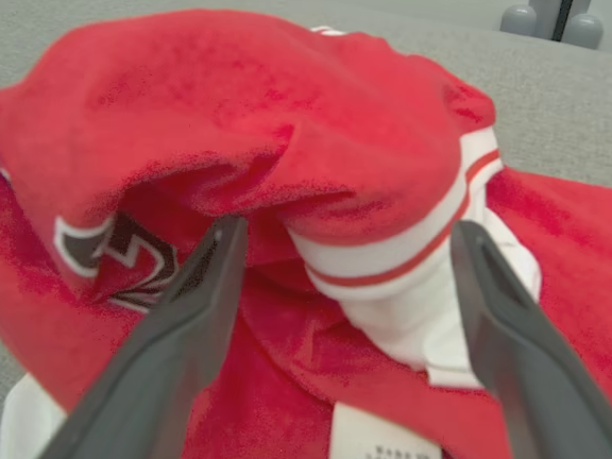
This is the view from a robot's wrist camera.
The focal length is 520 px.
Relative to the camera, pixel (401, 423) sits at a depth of 121 millimetres.
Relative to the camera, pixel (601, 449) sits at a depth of 59 millimetres.
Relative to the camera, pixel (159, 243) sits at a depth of 113 millimetres.
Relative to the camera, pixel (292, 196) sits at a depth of 95 millimetres.
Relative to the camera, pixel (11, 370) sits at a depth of 196 millimetres.
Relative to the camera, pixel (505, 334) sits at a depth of 76 millimetres.
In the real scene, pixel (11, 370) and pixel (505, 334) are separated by 183 millimetres, point to point.
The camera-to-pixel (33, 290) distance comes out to 106 millimetres.
